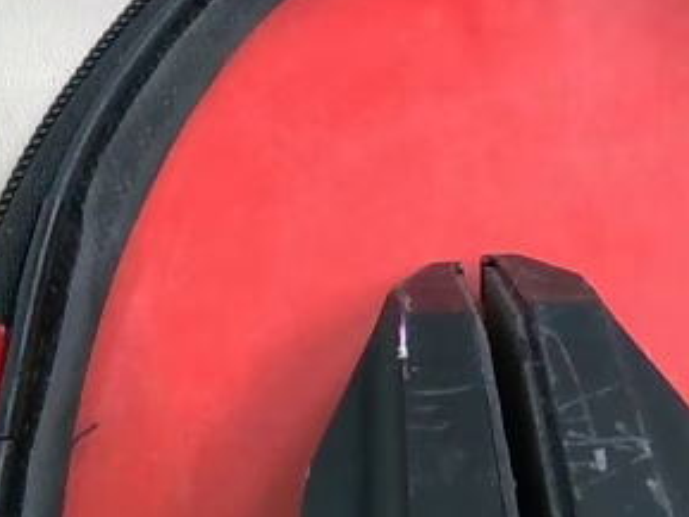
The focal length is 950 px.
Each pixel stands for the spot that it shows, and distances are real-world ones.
how far is it pixel (x=25, y=189) to pixel (x=60, y=251)
0.9 cm.
Need to know the nearer one: pixel (x=513, y=339) or pixel (x=25, y=189).
A: pixel (x=513, y=339) B: pixel (x=25, y=189)
A
Between pixel (x=513, y=339) and pixel (x=554, y=46), how far is it?
A: 4.1 cm B: 15.2 cm C: 9.9 cm D: 6.4 cm
D
Distance, pixel (x=518, y=415) to pixel (x=241, y=368)?
A: 3.7 cm B: 9.8 cm C: 2.2 cm D: 6.0 cm
A
Is pixel (x=361, y=499) nearer than 10 cm to the camera or not?
A: Yes B: No
A
For this image, determine the depth of pixel (x=518, y=415).
A: 13.5 cm B: 7.1 cm
B
Can you tell me which is farther away, pixel (x=60, y=251) or pixel (x=554, y=46)?
A: pixel (x=554, y=46) B: pixel (x=60, y=251)
A
